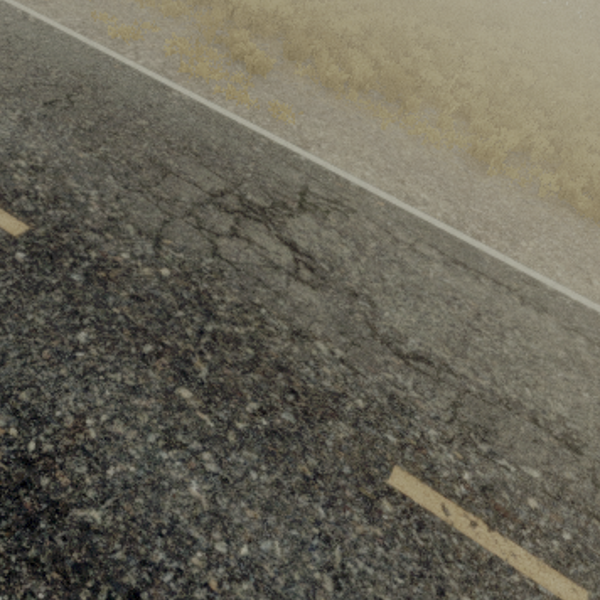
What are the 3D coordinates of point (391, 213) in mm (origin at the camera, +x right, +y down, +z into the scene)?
(1208, -1175, 7027)

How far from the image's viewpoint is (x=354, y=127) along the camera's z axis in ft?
28.3

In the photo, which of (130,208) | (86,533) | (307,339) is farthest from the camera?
(130,208)

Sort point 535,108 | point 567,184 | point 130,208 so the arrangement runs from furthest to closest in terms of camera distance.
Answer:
point 535,108
point 567,184
point 130,208

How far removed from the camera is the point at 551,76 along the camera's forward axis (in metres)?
11.8

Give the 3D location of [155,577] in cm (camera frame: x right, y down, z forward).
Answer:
(-94, 177, 376)

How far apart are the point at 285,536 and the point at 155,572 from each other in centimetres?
90

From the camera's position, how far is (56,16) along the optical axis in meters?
8.69

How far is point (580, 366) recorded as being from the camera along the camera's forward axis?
5.94m

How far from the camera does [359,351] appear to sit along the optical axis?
5.31 metres

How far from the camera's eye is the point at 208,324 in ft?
16.7

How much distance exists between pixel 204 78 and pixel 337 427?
628cm

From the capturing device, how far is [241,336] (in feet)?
16.7

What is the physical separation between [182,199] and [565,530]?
191 inches

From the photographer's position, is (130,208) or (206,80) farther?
(206,80)

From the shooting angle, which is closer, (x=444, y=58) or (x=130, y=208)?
(x=130, y=208)

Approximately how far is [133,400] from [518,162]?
25.0 ft

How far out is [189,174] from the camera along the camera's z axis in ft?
21.2

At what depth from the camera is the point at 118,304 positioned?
4.99 m

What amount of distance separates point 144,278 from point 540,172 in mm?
6896

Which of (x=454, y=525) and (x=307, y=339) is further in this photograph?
(x=307, y=339)

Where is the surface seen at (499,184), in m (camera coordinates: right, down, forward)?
(3.19, -1.88, 8.48)

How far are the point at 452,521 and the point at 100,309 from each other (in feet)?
11.3
